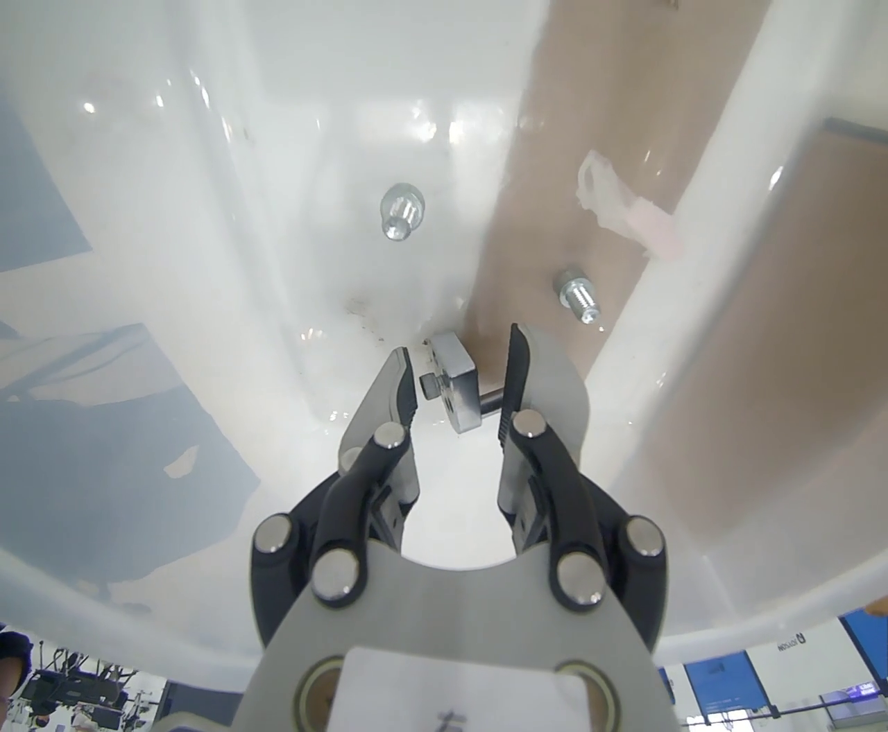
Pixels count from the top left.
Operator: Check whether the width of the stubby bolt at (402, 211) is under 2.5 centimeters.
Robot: yes
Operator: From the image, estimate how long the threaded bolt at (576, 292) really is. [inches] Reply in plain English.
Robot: Taking its longest dimension, the threaded bolt at (576, 292) measures about 0.9 inches.
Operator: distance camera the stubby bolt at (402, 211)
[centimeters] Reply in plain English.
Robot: From the viewpoint of this photo, the stubby bolt at (402, 211) is 9.9 centimeters away.
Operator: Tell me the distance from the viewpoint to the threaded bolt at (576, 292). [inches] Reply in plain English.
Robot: In this image, the depth of the threaded bolt at (576, 292) is roughly 4.7 inches.
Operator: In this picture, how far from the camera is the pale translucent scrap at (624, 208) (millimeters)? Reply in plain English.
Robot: Along the camera's viewing axis, the pale translucent scrap at (624, 208) is 105 millimeters out.
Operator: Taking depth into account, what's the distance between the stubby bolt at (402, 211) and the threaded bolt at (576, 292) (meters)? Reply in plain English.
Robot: Taking depth into account, the stubby bolt at (402, 211) and the threaded bolt at (576, 292) are 0.066 meters apart.
